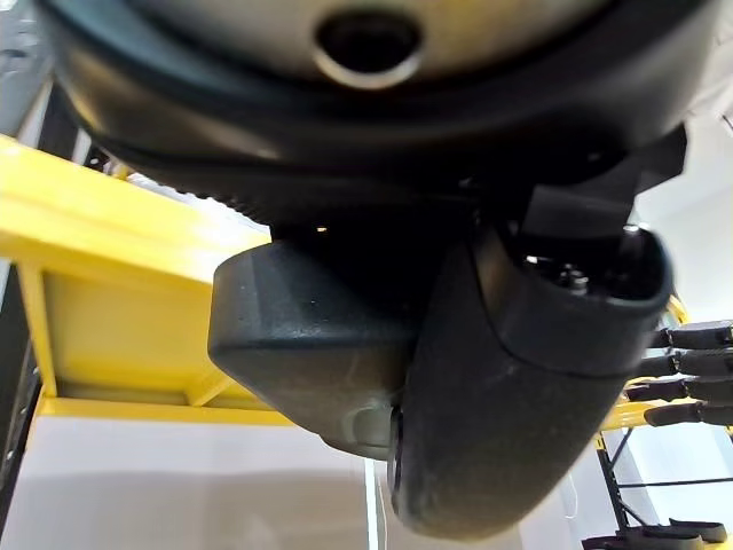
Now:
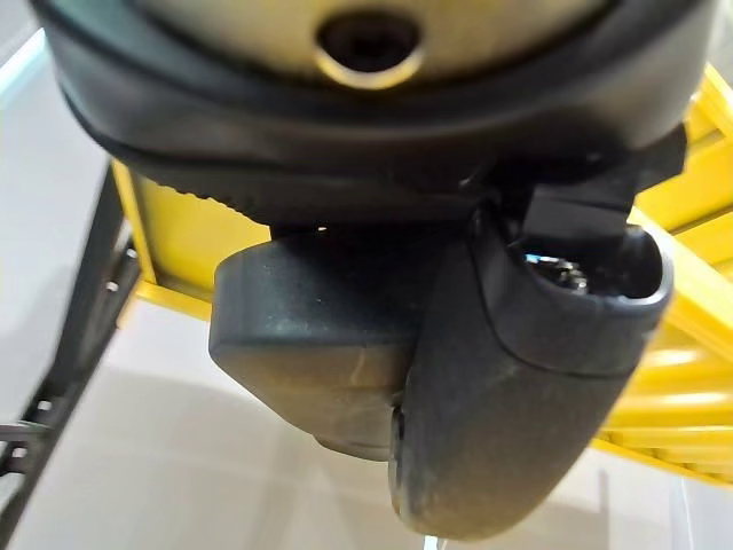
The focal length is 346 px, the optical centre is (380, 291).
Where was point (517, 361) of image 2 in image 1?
on the gripper
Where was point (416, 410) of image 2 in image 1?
on the gripper
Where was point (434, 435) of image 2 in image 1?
on the gripper
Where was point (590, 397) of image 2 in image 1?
on the gripper
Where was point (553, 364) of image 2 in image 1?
on the gripper
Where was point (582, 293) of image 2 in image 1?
on the gripper
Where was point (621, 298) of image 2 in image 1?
on the gripper
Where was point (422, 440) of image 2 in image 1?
on the gripper
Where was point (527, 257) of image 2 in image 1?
on the gripper
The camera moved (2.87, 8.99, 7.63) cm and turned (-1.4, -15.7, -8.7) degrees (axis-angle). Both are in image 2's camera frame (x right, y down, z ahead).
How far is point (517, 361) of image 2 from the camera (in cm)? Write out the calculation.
Match in image 1: it moves with the camera, so can't triangulate
Depth by eye ≈ 6.0 cm
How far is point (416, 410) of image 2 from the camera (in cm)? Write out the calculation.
Match in image 1: it moves with the camera, so can't triangulate
Depth by eye ≈ 7.8 cm
